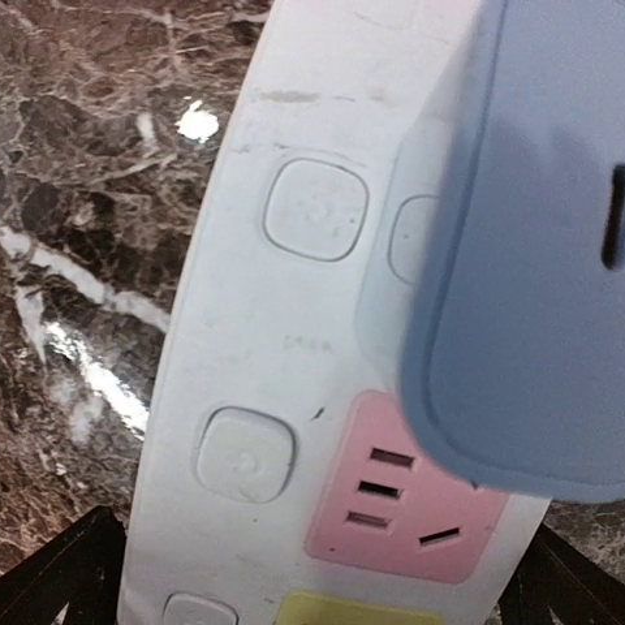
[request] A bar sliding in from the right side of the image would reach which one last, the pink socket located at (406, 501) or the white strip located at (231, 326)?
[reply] the white strip
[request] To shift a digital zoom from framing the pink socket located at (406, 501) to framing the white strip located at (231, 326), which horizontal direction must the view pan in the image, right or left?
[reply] left
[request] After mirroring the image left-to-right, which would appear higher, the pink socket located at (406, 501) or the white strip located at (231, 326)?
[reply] the white strip
